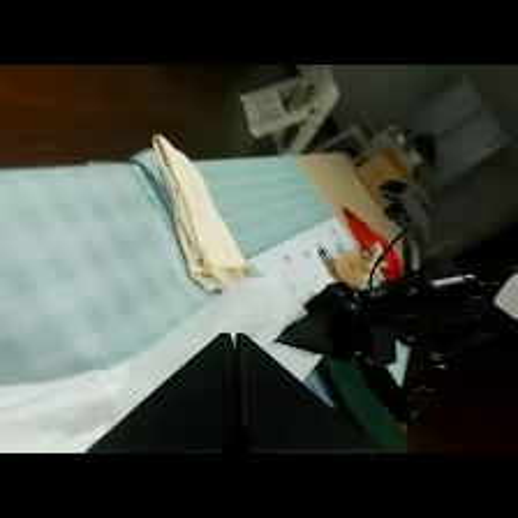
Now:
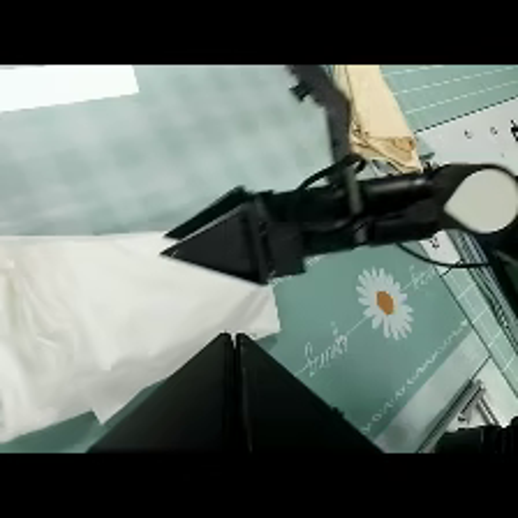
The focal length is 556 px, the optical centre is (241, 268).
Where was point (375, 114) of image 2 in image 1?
[214, 244]
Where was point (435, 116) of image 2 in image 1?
[261, 243]
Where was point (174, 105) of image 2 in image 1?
[21, 239]
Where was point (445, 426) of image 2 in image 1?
out of view
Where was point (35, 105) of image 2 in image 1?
out of view
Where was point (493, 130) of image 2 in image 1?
[307, 254]
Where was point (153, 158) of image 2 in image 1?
[0, 299]
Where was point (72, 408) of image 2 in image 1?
out of view
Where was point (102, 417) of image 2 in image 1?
out of view
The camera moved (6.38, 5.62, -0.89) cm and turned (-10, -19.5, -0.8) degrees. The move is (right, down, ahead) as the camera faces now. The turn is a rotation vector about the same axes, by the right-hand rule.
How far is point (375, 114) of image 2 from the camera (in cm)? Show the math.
Same point in image 1: (214, 244)
Lens distortion: small
With the camera's turn undone = (214, 244) rotated by (10, 19.5, 0.8) degrees = (411, 142)
Disparity in x = 411 − 375 = 36 px
Pixels from centre = 411 − 241 = 170 px
Depth = (focal length × move right − pixels from centre × move ahead) / disparity = (556 × 6.38 − 170 × (-0.89)) / 36 = (3547.28 − (-151.3)) / 36 = 3698.58 / 36 = 102.7 cm
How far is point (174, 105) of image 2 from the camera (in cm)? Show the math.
Same point in image 1: (21, 239)
Lens distortion: small
With the camera's turn undone = (21, 239) rotated by (10, 19.5, 0.8) degrees = (220, 143)
Disparity in x = 220 − 174 = 46 px
Pixels from centre = 220 − 241 = -21 px
Depth = (focal length × move right − pixels from centre × move ahead) / disparity = (556 × 6.38 − (-21) × (-0.89)) / 46 = (3547.28 − 18.69) / 46 = 3528.59 / 46 = 76.7 cm
